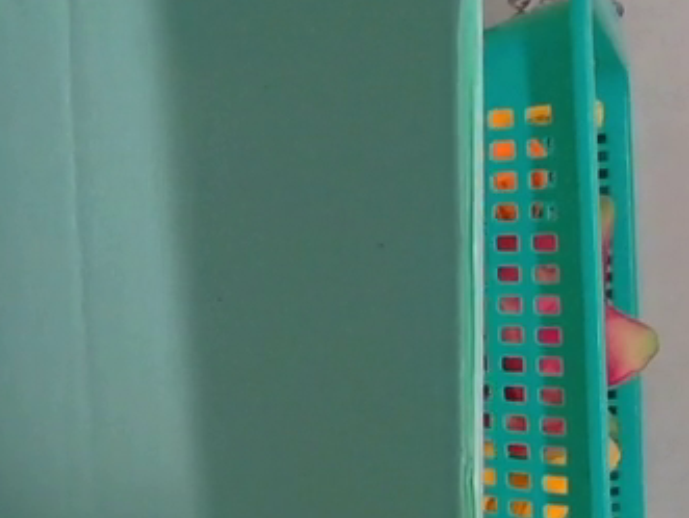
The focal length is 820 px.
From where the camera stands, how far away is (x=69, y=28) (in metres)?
0.142

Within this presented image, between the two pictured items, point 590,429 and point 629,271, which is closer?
point 590,429

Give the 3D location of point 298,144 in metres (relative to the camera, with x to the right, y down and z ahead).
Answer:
(-0.007, -0.018, 0.133)

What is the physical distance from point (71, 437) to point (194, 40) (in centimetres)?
7.1

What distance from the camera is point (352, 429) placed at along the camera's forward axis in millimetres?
132

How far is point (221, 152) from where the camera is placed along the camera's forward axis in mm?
137

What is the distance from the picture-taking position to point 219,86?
137mm

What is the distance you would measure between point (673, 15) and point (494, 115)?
262 mm

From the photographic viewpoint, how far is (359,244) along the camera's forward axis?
13.0 cm

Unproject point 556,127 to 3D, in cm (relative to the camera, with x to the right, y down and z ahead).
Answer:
(6.9, -4.3, 26.0)

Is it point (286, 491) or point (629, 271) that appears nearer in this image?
point (286, 491)

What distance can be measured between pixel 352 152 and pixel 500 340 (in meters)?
0.165

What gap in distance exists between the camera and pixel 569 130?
0.845 ft

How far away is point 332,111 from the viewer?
131 mm

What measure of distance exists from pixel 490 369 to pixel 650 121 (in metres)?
0.270

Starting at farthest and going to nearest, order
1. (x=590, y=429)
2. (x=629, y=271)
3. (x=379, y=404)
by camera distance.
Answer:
(x=629, y=271)
(x=590, y=429)
(x=379, y=404)

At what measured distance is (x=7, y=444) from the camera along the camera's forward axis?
151mm

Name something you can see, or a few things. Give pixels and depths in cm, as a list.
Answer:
- upright teal panel [152,227]: 14.1 cm
